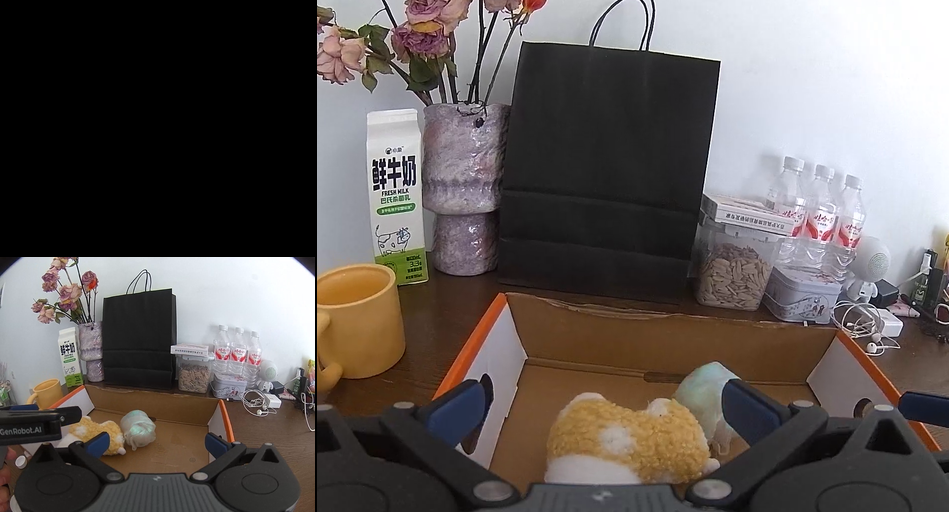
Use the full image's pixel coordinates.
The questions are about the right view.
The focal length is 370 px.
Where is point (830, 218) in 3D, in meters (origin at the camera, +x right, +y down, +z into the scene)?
(0.322, -0.067, 0.545)

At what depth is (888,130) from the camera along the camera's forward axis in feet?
1.782

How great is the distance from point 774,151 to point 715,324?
36.7 centimetres

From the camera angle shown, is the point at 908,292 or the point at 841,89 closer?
the point at 841,89

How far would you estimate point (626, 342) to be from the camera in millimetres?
317

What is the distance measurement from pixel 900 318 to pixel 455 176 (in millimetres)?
782

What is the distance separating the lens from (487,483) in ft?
0.182

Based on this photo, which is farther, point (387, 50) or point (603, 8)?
point (603, 8)

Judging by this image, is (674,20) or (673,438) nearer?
(673,438)

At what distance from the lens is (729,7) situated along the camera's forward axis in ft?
1.569

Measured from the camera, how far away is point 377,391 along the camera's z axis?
0.244 meters

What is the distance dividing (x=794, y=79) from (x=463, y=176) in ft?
1.703

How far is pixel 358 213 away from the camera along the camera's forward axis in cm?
54.5

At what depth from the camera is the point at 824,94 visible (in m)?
0.526

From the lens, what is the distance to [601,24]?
47.4 centimetres

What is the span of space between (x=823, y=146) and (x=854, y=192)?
0.093 m

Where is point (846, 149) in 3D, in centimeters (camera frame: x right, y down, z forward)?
(37.2, -19.2, 55.5)
